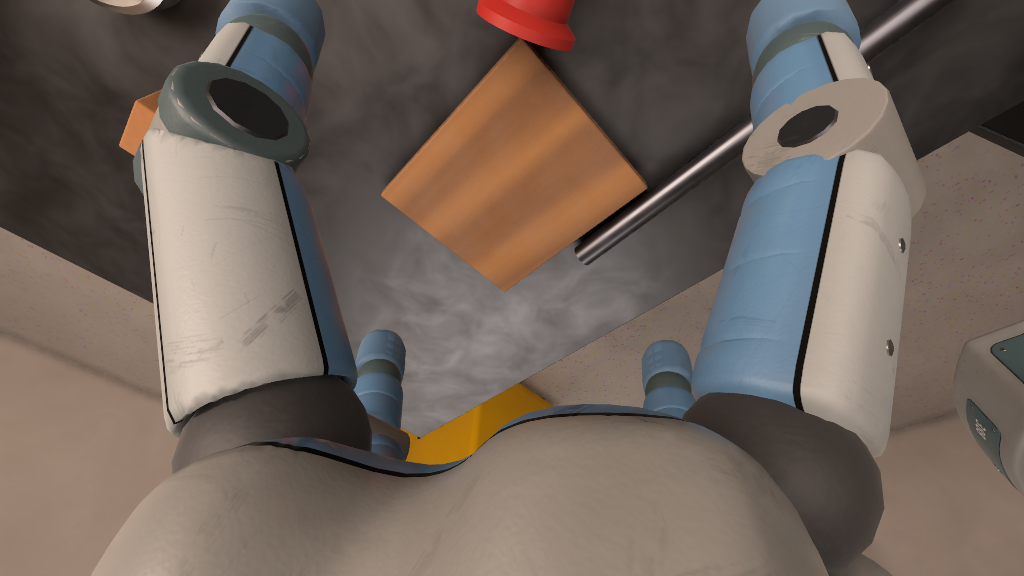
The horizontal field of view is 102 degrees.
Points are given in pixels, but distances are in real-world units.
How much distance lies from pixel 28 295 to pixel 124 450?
2.483 feet

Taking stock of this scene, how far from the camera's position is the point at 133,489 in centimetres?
182.4

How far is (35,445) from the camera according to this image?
66.37 inches

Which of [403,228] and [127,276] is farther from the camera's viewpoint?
[127,276]

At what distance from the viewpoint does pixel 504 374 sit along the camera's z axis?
0.565 metres

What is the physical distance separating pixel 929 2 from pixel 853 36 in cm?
28.6

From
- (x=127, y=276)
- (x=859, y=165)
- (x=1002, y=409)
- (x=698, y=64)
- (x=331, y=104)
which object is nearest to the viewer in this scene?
(x=859, y=165)

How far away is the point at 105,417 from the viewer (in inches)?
74.01

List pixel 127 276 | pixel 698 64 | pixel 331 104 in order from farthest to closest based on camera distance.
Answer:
1. pixel 127 276
2. pixel 331 104
3. pixel 698 64

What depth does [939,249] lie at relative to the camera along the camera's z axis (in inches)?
51.47

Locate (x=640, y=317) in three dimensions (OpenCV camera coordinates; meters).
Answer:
(0.483, 0.111, 1.559)

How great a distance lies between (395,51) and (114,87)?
0.787 ft

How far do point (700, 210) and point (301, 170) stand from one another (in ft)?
1.220

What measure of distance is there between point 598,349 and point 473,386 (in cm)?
117.9

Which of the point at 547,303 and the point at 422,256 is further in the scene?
the point at 547,303

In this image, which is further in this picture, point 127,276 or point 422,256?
point 127,276

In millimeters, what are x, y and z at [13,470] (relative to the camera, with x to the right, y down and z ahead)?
(-1935, 708, 1612)

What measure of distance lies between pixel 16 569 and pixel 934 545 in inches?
137.43

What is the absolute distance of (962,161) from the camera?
1124 mm

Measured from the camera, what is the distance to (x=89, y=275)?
1548 mm

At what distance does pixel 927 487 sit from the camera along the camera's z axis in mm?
1774

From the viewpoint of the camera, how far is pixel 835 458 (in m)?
0.044

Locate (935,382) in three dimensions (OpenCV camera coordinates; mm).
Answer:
(1759, 393, 1725)
